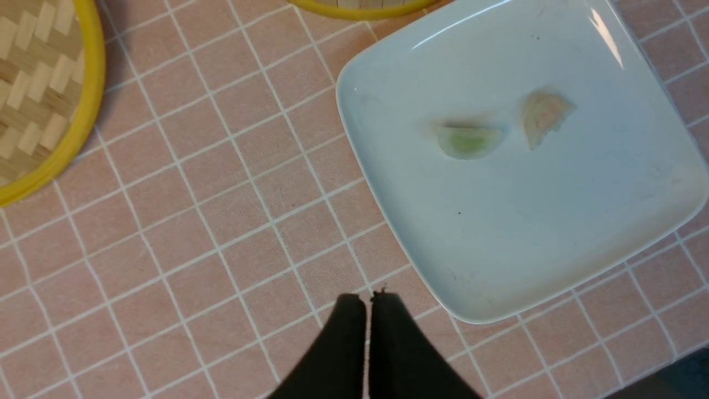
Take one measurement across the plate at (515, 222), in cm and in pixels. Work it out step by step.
True size ≈ 23.8 cm
Edge pixels: (384, 215), (650, 69)
Size in the image = √((650 − 384)² + (215 − 69)²) = 303 px
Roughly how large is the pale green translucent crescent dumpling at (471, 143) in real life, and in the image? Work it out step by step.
True size ≈ 5.0 cm
Edge pixels: (438, 143), (499, 143)
Size in the image = 499 − 438 = 61 px
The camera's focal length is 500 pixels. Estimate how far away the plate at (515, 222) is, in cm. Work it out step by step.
Depth = focal length × true size / size in the image = 500 × 23.8 / 303 = 39.3 cm
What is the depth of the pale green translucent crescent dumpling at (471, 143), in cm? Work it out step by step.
Depth = focal length × true size / size in the image = 500 × 5.0 / 61 = 41.0 cm
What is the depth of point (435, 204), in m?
0.40
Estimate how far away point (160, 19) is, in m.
0.42
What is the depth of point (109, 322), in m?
0.40
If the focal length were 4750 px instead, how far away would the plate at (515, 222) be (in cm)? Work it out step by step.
Depth = focal length × true size / size in the image = 4750 × 23.8 / 303 = 373.1 cm
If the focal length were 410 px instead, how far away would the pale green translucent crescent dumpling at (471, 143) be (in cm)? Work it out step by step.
Depth = focal length × true size / size in the image = 410 × 5.0 / 61 = 33.6 cm
